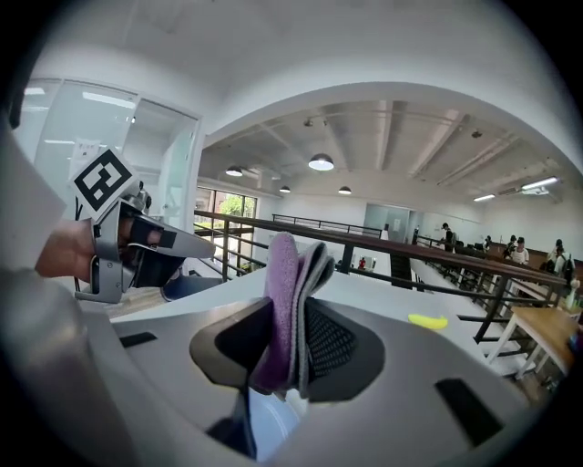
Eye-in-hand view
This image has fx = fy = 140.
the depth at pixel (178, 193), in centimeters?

Along the camera's viewing axis, pixel (178, 193) is 175.6 centimeters out.

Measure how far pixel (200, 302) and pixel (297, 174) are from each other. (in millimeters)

Between pixel (200, 302) and pixel (297, 174), the distance is 7165 millimeters.

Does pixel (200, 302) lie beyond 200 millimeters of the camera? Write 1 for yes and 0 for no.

1

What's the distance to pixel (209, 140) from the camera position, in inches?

From the viewpoint of this photo, pixel (209, 140) is 72.2 inches away.

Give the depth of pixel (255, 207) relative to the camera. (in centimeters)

Looking through the camera, pixel (255, 207) is about 712.0 centimeters away.

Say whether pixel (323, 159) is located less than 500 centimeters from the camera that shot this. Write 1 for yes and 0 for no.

1

